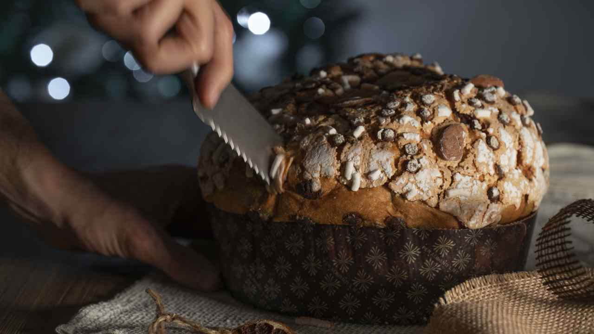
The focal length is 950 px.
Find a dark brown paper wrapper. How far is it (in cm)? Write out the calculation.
Position in the image: (358, 266)
Opposite edges: (222, 268), (524, 263)
Size in the image = √((524 - 222)² + (268 - 263)²) = 302 px
Actual size ≈ 18.9 cm
Distance = focal length × actual size / size in the image = 950 × 18.9 / 302 = 59.5 cm
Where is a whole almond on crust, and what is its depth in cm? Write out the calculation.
Position in the image: (451, 142)
Opposite edges: (447, 160), (456, 123)
Size in the image = √((456 - 447)² + (160 - 123)²) = 38 px
Actual size ≈ 2.3 cm
Distance = focal length × actual size / size in the image = 950 × 2.3 / 38 = 57.5 cm
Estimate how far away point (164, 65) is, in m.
0.489
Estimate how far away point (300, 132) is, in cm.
60.1
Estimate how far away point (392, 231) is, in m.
0.579
